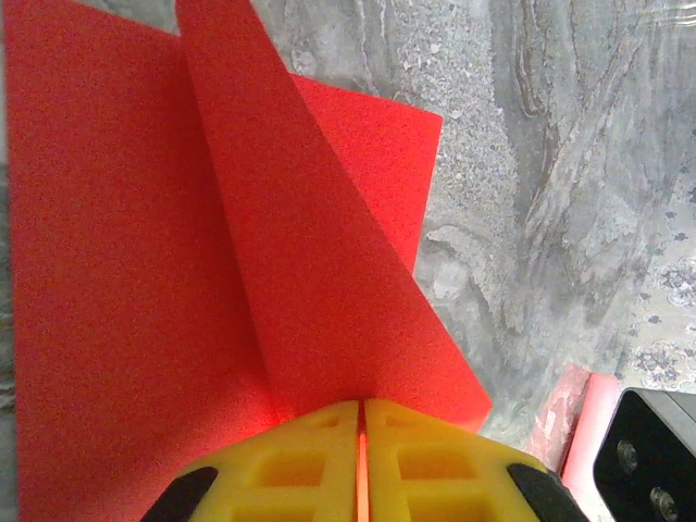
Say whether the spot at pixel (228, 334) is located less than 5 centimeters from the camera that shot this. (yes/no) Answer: no
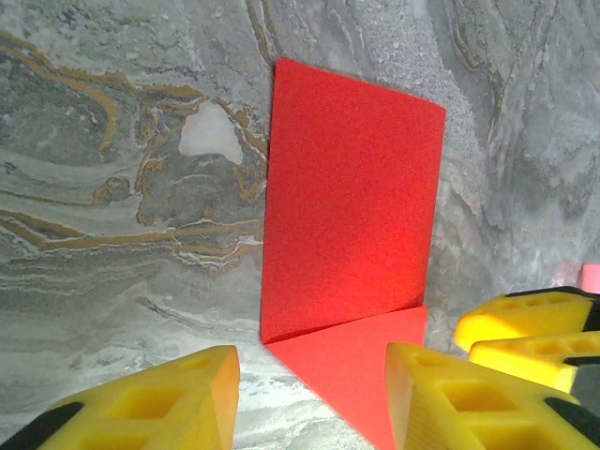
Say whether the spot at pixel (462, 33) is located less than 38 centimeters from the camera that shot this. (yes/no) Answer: yes
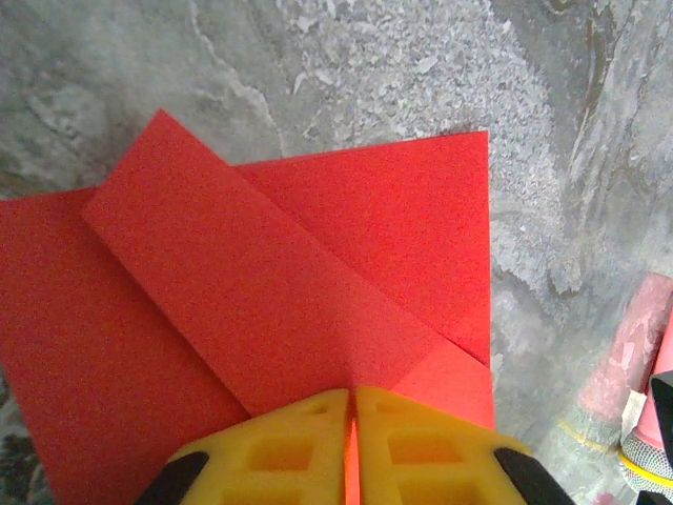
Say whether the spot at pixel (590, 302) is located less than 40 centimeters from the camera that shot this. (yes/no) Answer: yes
